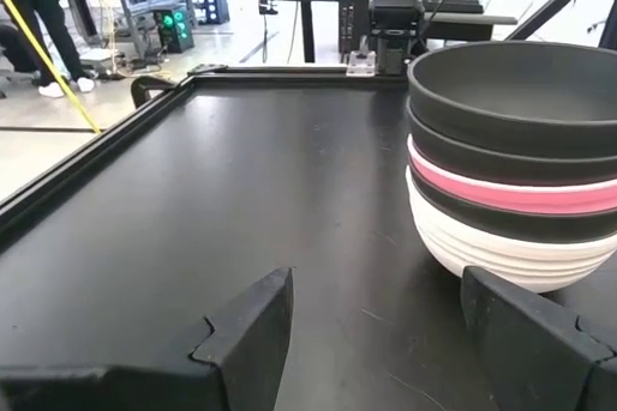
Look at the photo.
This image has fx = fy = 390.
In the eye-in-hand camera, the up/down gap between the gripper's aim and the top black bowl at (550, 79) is 5.6 centimeters up.
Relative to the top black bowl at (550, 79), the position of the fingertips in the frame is lower.
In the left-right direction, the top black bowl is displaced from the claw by 14.3 centimeters to the right.
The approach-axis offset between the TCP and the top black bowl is 21.0 centimeters.
